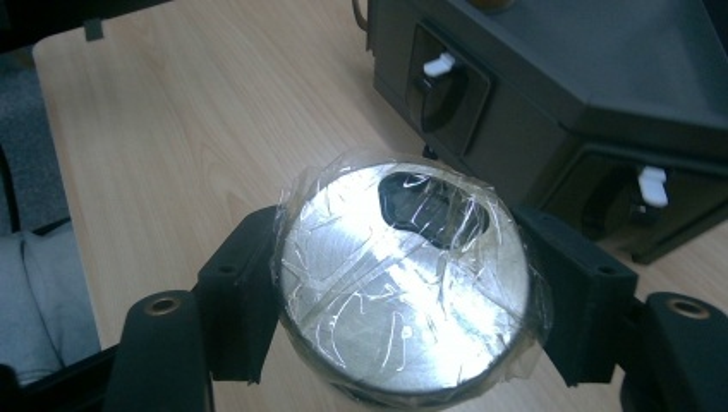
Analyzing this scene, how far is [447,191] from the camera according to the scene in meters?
0.092

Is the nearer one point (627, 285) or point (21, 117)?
point (627, 285)

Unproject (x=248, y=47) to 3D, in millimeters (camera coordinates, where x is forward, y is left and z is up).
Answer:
(549, 170, 234)

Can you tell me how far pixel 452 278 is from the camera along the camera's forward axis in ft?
0.265

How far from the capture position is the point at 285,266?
0.267ft

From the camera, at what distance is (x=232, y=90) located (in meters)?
0.493

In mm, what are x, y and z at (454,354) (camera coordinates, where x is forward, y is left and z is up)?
(74, -18, -30)

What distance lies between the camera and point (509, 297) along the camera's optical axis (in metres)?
0.079

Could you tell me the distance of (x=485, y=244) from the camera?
3.37 inches

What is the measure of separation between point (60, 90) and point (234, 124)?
0.844 feet

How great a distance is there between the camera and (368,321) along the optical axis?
3.04 inches

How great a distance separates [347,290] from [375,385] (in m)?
0.019

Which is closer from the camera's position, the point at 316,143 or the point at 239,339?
the point at 239,339

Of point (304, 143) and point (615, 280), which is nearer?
point (615, 280)

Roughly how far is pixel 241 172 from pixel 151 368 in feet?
1.253

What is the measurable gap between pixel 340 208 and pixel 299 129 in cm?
38.1

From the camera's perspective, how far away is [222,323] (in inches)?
2.72

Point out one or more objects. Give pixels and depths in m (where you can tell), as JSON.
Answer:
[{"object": "stand", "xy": [601, 95]}, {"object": "plastic-wrapped lid", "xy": [404, 258], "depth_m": 0.083}]
